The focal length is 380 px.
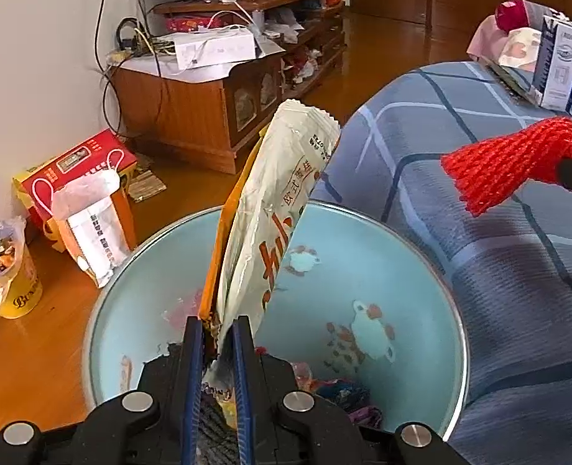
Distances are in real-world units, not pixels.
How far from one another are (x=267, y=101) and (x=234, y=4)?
15.66 inches

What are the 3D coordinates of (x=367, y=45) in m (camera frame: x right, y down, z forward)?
(0.676, -1.423, 2.685)

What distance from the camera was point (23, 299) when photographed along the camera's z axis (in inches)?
32.78

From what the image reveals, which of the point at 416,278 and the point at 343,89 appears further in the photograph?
the point at 343,89

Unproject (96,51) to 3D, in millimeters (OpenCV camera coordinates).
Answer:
(-645, -650, 1130)

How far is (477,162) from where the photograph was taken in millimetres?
200

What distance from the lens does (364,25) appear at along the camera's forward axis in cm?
324.3

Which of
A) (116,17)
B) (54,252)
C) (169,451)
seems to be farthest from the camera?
(116,17)

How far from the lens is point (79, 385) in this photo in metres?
0.750

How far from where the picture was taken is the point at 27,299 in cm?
84.6

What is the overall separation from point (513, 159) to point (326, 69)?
6.506ft

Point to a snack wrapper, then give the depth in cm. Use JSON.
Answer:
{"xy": [278, 205], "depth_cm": 16.0}

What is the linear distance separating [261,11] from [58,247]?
108.4 cm

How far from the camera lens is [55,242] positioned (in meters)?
1.016

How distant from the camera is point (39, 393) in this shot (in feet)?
2.342

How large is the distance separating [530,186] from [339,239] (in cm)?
18.9

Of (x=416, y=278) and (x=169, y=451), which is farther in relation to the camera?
(x=416, y=278)

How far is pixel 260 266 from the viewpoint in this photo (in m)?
0.142
